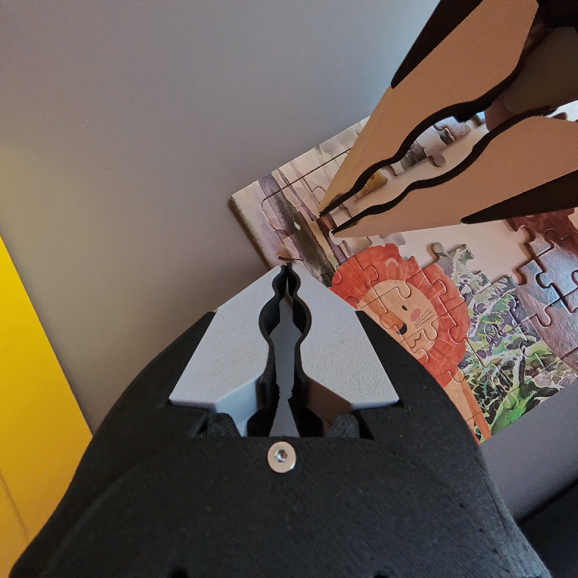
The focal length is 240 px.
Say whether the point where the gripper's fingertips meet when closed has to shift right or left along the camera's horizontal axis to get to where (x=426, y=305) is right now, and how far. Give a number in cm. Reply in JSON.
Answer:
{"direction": "right", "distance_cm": 9.0}

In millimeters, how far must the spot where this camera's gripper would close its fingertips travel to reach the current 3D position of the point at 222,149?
91

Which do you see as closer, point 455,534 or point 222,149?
point 455,534

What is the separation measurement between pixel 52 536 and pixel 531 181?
16.6 centimetres

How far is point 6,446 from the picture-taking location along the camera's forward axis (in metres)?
0.106

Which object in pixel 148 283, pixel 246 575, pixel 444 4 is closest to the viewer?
pixel 246 575

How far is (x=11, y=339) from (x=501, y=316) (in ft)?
0.948

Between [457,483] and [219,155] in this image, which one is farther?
[219,155]

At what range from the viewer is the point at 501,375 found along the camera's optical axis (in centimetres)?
15.5

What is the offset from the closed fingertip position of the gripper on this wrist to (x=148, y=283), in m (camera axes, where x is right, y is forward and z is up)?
(-0.090, 0.003, -0.011)

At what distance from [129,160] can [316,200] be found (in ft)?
0.416

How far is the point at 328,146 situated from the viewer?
0.164 m

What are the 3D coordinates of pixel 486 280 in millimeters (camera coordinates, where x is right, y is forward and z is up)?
(130, 159, 6)

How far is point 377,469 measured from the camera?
0.048 metres

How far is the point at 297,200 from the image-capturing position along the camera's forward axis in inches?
6.35

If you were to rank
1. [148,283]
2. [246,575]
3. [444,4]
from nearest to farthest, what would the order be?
[246,575] → [444,4] → [148,283]

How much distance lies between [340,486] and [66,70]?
27.2cm

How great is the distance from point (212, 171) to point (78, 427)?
0.176 m

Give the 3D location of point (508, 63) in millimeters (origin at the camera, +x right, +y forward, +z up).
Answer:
(75, 83, 77)

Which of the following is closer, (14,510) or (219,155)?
(14,510)

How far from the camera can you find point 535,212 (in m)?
0.095

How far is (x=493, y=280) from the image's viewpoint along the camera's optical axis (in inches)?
6.30

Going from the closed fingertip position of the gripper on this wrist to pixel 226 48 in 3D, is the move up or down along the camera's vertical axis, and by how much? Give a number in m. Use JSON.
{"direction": "up", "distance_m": 0.152}

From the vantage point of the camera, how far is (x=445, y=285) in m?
0.159

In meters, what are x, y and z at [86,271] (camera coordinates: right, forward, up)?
(-0.130, 0.156, 0.011)

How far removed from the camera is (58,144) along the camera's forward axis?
0.528 ft

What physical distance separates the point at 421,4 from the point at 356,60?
63mm
